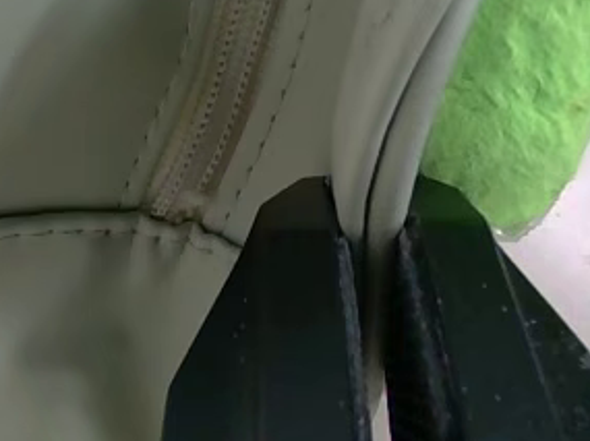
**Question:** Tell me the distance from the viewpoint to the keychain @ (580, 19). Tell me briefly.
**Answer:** 3.7 inches or so.

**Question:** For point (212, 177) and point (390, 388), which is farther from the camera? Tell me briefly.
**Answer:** Point (212, 177) is farther.

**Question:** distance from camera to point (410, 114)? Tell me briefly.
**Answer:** About 3.0 inches from the camera.

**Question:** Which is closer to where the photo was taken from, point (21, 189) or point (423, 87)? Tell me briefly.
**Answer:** That's point (423, 87).

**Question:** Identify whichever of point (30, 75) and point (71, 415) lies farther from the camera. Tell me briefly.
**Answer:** That's point (71, 415).

